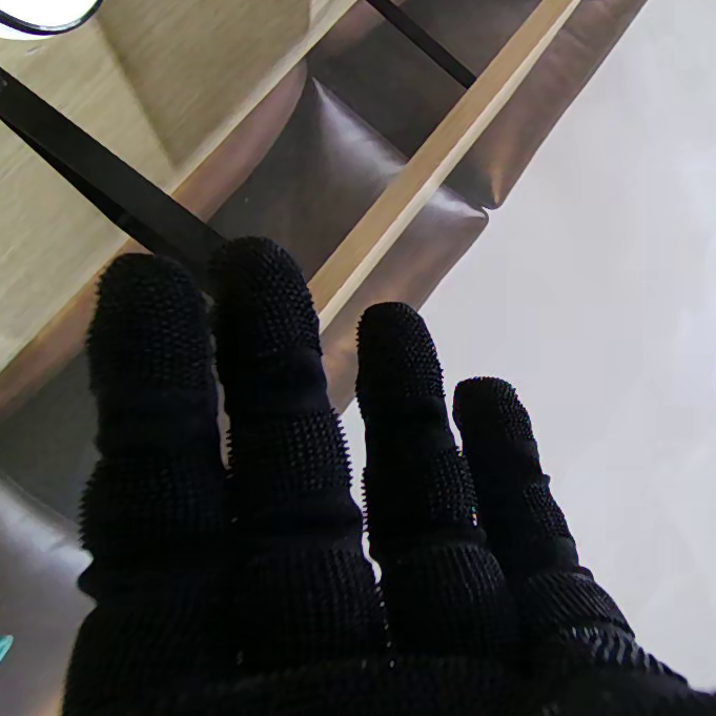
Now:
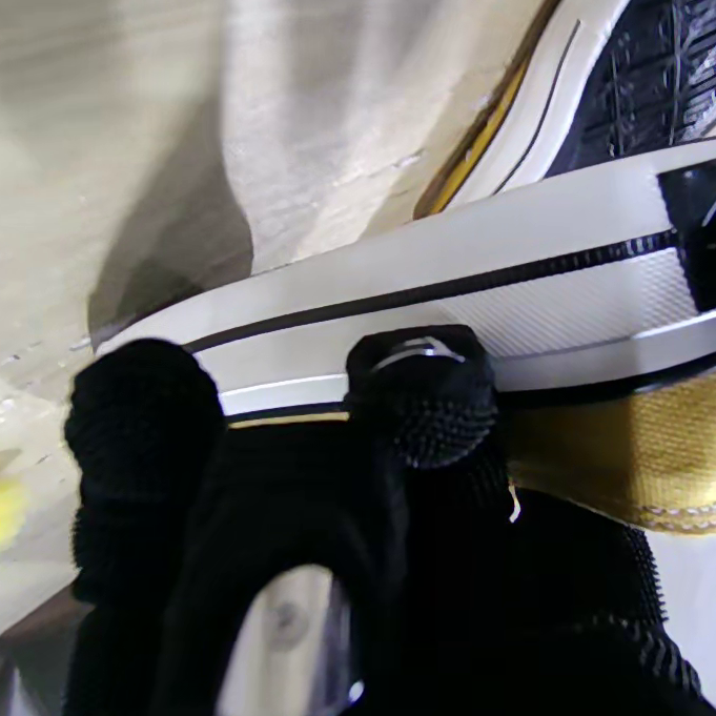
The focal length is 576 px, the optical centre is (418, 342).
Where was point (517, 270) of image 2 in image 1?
out of view
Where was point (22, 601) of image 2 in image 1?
out of view
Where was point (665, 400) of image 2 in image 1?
out of view
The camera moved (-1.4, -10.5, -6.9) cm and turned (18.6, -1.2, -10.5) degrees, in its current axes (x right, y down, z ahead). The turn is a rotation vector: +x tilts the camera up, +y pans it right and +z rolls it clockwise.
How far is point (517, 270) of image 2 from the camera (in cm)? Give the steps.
In image 1: out of view, so can't triangulate
Estimated depth ≈ 10.3 cm
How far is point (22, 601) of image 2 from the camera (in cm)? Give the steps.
In image 1: out of view, so can't triangulate
Estimated depth ≈ 41.7 cm
